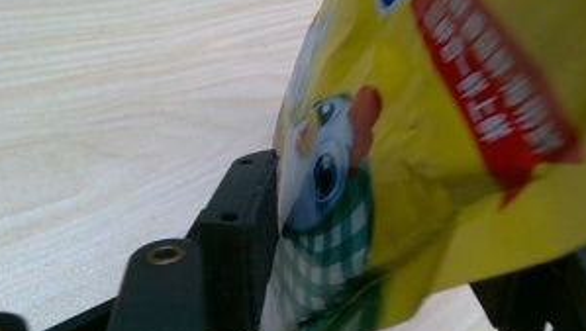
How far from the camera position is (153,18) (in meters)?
0.239

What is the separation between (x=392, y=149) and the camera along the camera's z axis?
65 mm

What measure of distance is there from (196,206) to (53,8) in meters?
0.133

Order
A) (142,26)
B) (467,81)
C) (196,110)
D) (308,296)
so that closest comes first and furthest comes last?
(467,81) < (308,296) < (196,110) < (142,26)

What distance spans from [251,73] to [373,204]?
0.572 ft

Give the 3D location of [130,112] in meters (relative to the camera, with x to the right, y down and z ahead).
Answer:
(-0.070, -0.023, 0.195)

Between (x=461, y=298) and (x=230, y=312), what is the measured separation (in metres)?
0.128

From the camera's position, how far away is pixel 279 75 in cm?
23.5

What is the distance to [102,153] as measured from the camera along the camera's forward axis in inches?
7.03

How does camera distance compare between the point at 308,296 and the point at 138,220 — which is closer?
the point at 308,296

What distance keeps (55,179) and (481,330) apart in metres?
0.177

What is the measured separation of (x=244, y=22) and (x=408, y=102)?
0.212 meters

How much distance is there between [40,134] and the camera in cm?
17.7

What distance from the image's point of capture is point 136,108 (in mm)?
197

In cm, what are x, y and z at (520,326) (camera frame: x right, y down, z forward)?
(4.6, 3.2, 8.0)

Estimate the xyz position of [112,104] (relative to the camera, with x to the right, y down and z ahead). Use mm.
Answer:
(-78, -26, 196)

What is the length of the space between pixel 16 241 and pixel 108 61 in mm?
97

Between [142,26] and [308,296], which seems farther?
[142,26]

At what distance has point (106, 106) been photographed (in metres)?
0.194

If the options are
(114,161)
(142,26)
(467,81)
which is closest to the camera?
(467,81)

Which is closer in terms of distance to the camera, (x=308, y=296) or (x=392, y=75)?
(x=392, y=75)

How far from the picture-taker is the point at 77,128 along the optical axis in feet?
0.602

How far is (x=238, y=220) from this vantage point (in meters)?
0.080
